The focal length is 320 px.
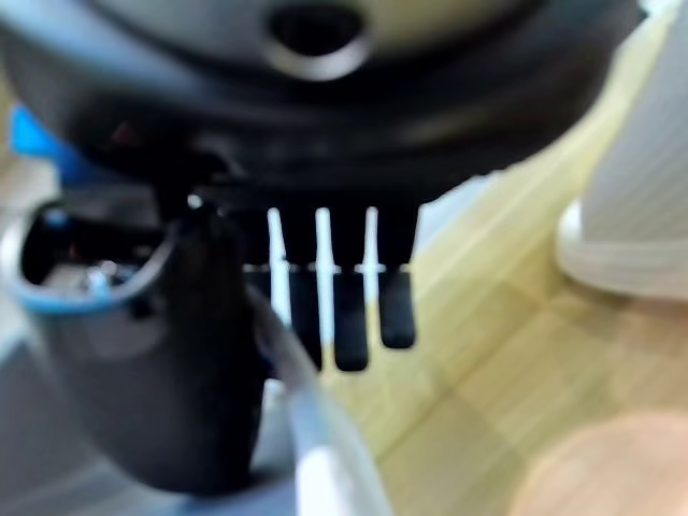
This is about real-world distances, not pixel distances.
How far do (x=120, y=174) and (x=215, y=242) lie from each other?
0.020 metres

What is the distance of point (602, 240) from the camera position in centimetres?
15.9

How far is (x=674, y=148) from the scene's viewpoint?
0.111 m

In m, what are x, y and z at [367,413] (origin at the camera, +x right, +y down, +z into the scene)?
(0.016, 0.095, 0.212)

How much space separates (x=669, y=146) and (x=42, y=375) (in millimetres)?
209

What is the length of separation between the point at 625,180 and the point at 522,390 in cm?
12.1

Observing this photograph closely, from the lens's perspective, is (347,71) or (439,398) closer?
(347,71)

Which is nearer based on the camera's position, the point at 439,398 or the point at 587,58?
the point at 587,58

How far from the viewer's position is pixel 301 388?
65 millimetres

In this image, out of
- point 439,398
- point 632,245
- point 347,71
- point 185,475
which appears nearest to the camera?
point 347,71

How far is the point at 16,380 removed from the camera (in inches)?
3.19

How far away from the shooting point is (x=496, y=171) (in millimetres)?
61

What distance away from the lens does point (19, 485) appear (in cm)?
7.1

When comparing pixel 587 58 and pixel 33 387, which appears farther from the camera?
pixel 33 387

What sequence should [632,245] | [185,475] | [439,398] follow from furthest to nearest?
[439,398] → [632,245] → [185,475]

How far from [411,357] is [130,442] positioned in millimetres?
173

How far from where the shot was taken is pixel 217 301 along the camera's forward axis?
0.214 feet

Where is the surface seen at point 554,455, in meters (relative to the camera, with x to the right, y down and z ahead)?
(0.114, 0.100, 0.171)

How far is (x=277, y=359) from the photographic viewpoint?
71 millimetres

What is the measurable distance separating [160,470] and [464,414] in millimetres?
171

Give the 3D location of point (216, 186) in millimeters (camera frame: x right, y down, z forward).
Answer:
(-27, -17, 68)

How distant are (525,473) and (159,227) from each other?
21.1 centimetres

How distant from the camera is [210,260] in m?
0.063
